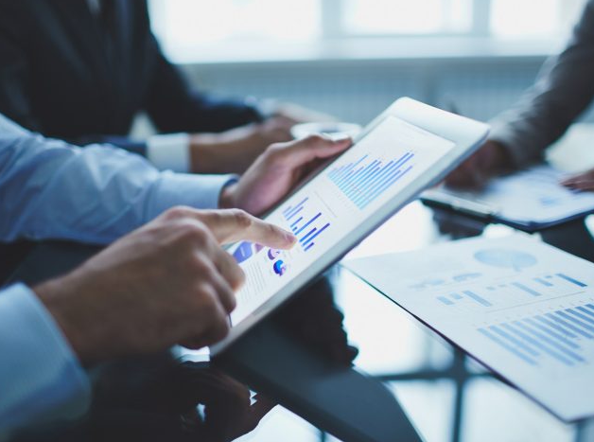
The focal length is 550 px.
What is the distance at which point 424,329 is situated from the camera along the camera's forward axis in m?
0.46

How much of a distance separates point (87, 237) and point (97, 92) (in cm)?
61

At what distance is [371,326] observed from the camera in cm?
48

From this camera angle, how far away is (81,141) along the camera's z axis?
1.18 meters

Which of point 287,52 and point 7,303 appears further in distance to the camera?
point 287,52

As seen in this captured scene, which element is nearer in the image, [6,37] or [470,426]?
[470,426]

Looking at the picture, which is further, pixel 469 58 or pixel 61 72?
pixel 469 58

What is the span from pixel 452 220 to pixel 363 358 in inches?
15.6

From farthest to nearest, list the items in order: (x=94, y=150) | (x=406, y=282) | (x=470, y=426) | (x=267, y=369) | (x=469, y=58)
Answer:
(x=469, y=58), (x=94, y=150), (x=406, y=282), (x=267, y=369), (x=470, y=426)

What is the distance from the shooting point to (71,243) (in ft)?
2.35

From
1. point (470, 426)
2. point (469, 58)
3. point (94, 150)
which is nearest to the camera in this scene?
point (470, 426)

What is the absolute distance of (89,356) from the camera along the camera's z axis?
35 centimetres

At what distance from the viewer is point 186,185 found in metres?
0.74

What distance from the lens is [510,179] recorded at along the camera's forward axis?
93 centimetres

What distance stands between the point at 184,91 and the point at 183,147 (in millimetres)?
506

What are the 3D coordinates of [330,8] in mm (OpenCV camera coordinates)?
(164, -1040, 2677)

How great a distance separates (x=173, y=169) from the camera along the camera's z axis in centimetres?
105

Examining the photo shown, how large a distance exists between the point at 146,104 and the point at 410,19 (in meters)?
1.70

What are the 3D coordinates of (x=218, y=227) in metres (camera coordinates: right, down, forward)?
(-0.07, 0.01, 0.45)

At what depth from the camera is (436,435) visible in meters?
0.34

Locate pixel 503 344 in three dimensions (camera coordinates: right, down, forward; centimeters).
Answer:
(16, 9, 41)

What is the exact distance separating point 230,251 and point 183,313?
20 centimetres

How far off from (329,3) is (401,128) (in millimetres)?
2296
